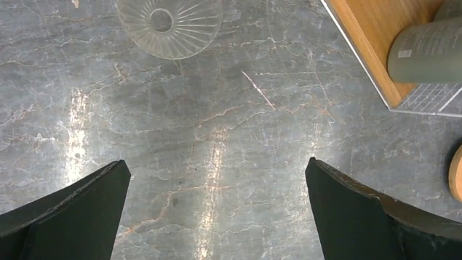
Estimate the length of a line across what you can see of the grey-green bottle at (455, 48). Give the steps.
Real size ≈ 7.8 cm
Opposite edges: (455, 17), (455, 82)
Size in the image = 82 - 17 = 65 px
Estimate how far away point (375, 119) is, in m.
0.471
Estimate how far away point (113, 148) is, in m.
0.363
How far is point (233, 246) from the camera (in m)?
0.429
